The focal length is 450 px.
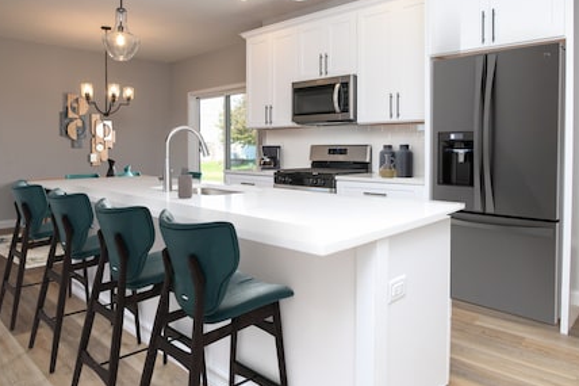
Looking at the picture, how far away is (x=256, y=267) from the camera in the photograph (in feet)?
6.38

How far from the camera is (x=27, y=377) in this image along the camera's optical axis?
7.76 ft

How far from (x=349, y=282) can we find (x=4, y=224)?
20.9 feet

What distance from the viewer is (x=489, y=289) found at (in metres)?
3.01

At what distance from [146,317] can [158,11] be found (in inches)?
137

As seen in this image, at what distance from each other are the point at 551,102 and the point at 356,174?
184 centimetres

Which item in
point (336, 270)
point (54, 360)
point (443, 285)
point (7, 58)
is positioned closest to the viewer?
point (336, 270)

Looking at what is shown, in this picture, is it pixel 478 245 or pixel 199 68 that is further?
pixel 199 68

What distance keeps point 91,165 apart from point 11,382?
17.0ft

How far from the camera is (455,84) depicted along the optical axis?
3009 millimetres

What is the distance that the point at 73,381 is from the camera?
2146 millimetres

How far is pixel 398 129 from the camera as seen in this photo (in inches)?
163

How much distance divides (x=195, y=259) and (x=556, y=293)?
236 cm

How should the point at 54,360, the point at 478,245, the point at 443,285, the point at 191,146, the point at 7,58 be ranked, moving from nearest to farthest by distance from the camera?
the point at 443,285 < the point at 54,360 < the point at 478,245 < the point at 7,58 < the point at 191,146

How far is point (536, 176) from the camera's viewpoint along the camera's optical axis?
2.71 metres

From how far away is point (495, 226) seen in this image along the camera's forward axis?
291cm

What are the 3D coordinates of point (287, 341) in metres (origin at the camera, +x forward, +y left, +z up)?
(1.83, 0.01, -0.59)

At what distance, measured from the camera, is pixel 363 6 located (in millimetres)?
3887

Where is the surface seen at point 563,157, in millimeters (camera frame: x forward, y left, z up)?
(2623, -1652, 213)

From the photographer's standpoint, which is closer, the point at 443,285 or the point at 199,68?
the point at 443,285

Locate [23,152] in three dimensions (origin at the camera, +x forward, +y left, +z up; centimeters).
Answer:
(644, 375, 59)

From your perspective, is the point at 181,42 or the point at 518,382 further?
the point at 181,42

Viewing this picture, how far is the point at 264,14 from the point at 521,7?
9.92ft
